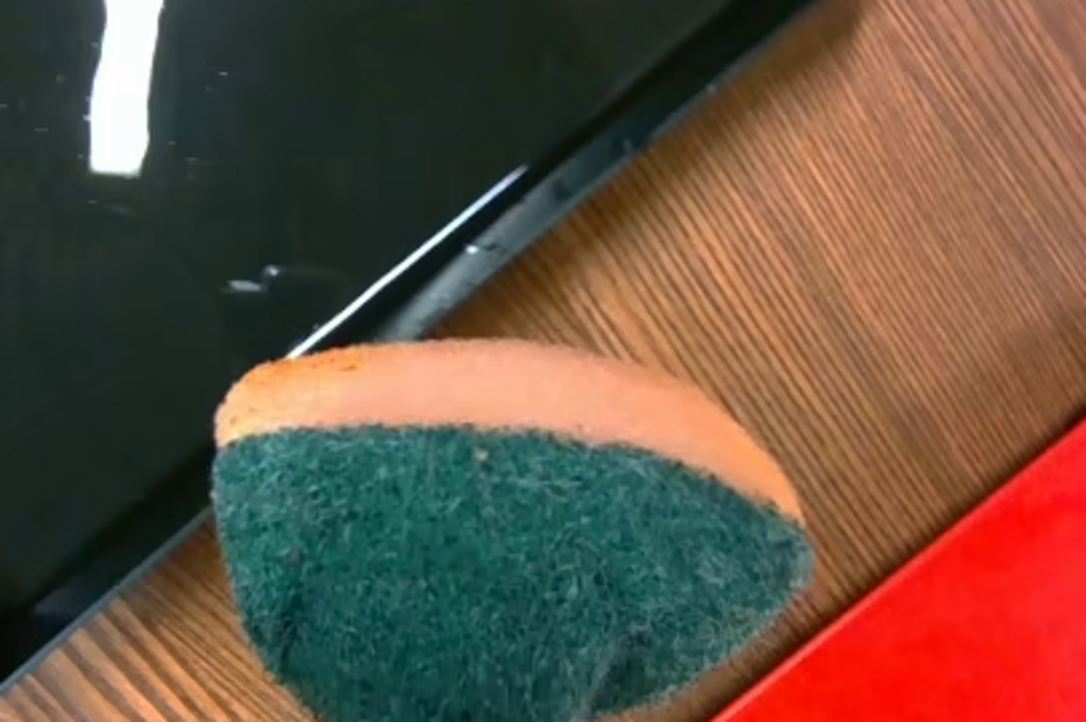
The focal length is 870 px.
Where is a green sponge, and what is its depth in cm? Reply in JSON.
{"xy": [496, 578], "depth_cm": 7.0}
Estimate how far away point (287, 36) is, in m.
0.177
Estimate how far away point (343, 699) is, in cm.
7.4
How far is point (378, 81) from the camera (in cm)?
18.1
